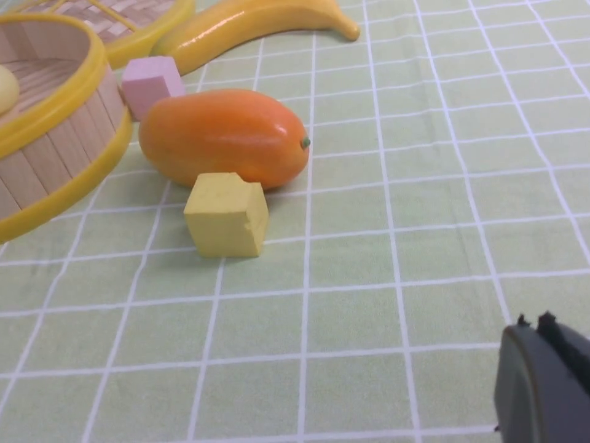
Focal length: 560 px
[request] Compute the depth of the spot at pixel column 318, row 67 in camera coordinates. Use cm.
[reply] 47.7
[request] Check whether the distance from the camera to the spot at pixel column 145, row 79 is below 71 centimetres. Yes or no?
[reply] Yes
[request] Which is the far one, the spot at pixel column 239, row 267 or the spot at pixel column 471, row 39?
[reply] spot at pixel column 471, row 39
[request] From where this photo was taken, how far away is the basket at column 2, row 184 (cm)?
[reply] 34.8
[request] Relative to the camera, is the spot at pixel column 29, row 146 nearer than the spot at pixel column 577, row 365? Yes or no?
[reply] No
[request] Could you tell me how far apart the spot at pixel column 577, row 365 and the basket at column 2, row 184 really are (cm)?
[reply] 34.5
